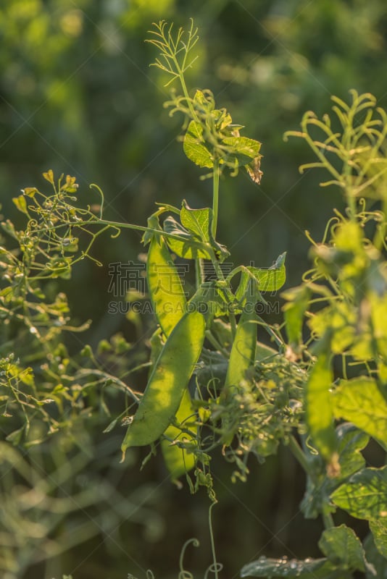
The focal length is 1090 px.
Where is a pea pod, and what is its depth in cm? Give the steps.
Pixel: (240, 360)
Edge pixels: (223, 442), (252, 297)
Size in the image = sqrt((252 - 223)^2 + (442 - 297)^2) = 148 px
True size: about 6.3 cm
Distance = focal length * true size / size in the image = 1090 * 6.3 / 148 = 46.4 cm
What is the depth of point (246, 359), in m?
0.461
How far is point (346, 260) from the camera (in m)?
0.361
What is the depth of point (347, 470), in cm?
50.5
